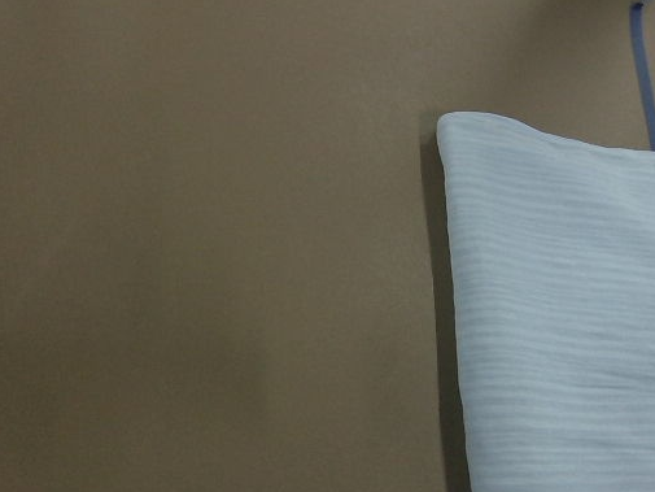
distance the surface at (378, 342) and the surface at (512, 439)
[centimetres] Use a full sentence.
The estimated distance from the surface at (512, 439) to the surface at (378, 342) is 7.0 centimetres.

distance the surface at (598, 34) and the surface at (457, 318)
[centimetres] Use a full sentence.
The estimated distance from the surface at (457, 318) to the surface at (598, 34) is 23.0 centimetres.

distance the surface at (501, 61) and the surface at (235, 323)
[centimetres] Use a full sentence.
The estimated distance from the surface at (235, 323) to the surface at (501, 61) is 22.1 centimetres.

is the surface at (598, 34) behind the surface at (457, 318) depth-wise
yes

The surface at (235, 323) is how far from the camera? [centimetres] Use a full sentence.
Measured from the camera, the surface at (235, 323) is 25.0 centimetres away.

What is the distance between the camera and the surface at (512, 439)? [centimetres] Use a full sentence.
In camera coordinates, the surface at (512, 439) has a depth of 25.5 centimetres.

Which is farther from the spot the photo was taken from, the surface at (501, 61) or the surface at (48, 365)? Use a full sentence.
Of the surface at (501, 61) and the surface at (48, 365), the more distant from the viewpoint is the surface at (501, 61).

the depth at the surface at (378, 342)? [centimetres] Use a full sentence.
From where the picture was taken, the surface at (378, 342) is about 26.5 centimetres away.

